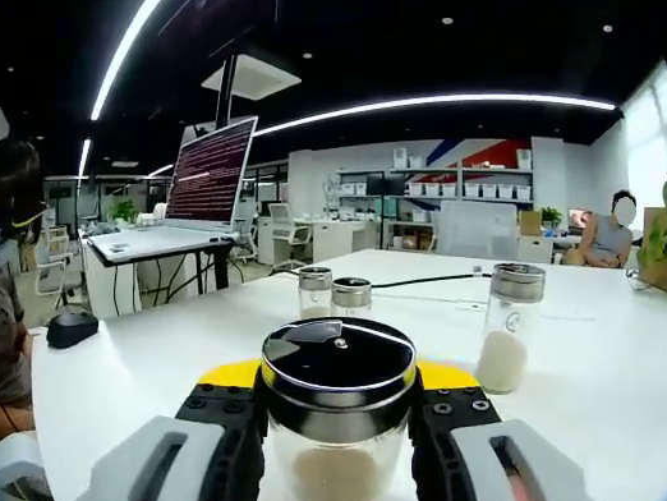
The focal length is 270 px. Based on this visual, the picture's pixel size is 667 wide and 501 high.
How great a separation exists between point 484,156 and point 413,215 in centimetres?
190.8

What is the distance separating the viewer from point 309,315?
351 millimetres

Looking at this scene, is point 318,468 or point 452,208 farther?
point 452,208

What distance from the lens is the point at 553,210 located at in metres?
2.299

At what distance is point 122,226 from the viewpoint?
209.2cm

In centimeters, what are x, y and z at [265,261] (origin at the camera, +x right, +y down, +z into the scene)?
(-106.5, 17.2, 410.5)

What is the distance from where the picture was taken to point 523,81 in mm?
2330

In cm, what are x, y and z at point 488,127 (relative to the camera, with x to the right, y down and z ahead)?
(306.4, -242.4, 427.0)

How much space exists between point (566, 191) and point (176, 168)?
17.942ft

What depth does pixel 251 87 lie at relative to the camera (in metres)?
2.908

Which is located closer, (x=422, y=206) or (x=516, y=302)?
(x=516, y=302)

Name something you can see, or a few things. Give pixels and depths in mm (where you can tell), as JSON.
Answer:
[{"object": "taller bottle", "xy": [505, 330], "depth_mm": 198}, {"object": "open laptop", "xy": [208, 179], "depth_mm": 548}, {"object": "white table", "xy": [164, 371], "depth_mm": 235}, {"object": "clear glass seasoning bottle", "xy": [337, 473]}]

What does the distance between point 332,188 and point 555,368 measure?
18.265 feet

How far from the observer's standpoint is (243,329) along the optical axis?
14.54 inches

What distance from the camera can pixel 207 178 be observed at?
0.553 meters

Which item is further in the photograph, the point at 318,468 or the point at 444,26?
the point at 444,26

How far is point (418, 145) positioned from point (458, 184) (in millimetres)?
1250

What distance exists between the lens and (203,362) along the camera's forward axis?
0.269m
